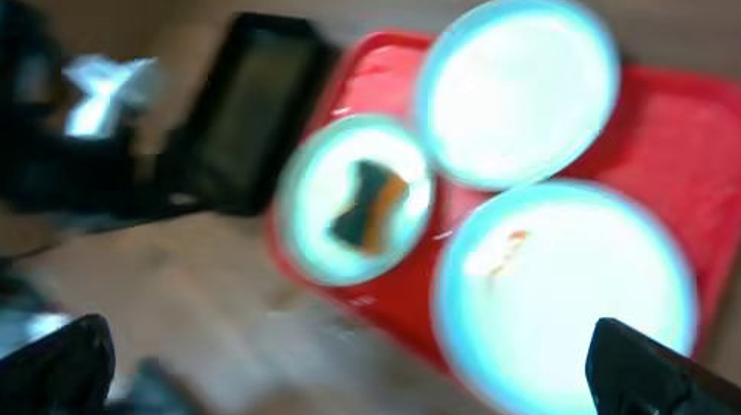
1. Estimate the left/right move needed to align the gripper with the tray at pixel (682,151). I need it in m.
0.256 to the right
2. how far is the tray in front of gripper along the direction its pointing
I need it in m. Leave out the unit.
0.280
